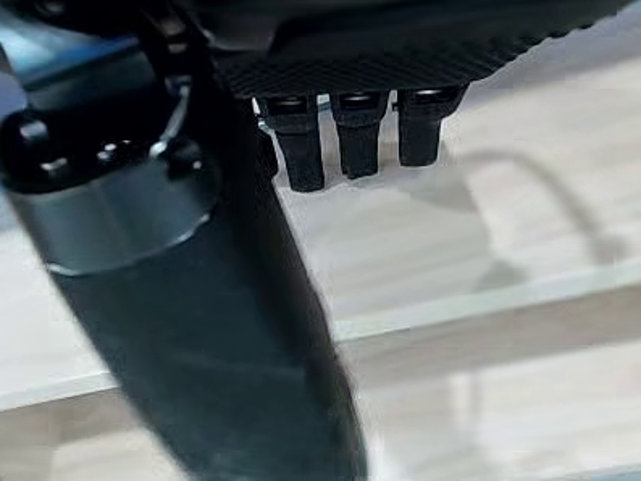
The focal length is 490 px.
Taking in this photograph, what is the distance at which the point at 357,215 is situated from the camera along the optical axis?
0.687ft

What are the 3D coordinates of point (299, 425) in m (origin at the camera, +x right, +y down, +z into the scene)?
(-0.004, 0.030, 0.080)

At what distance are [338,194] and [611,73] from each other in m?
0.126

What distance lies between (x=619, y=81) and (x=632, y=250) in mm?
82

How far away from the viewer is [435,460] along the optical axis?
0.486m

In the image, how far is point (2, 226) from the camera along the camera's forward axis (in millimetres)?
263

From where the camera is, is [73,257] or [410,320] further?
[410,320]

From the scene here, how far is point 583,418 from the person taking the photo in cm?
46.0

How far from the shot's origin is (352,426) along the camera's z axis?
0.312ft

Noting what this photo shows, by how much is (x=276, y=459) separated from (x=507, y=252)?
0.130 metres

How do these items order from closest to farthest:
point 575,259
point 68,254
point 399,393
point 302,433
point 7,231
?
point 68,254 < point 302,433 < point 575,259 < point 7,231 < point 399,393

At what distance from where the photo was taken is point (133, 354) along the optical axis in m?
0.067

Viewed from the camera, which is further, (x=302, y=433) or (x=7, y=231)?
(x=7, y=231)

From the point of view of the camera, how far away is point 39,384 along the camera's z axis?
0.207 meters

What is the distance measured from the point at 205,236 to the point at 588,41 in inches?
9.01

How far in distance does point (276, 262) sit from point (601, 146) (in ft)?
0.569

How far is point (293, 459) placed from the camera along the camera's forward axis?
0.084 meters

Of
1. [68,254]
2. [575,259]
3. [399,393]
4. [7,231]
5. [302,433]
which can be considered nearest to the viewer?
[68,254]

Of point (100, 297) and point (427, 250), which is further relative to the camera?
point (427, 250)

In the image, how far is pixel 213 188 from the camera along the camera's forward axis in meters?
0.060

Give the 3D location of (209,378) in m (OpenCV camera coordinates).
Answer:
(-0.016, 0.020, 0.070)

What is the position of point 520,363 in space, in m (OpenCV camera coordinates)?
(0.198, 0.122, 0.493)
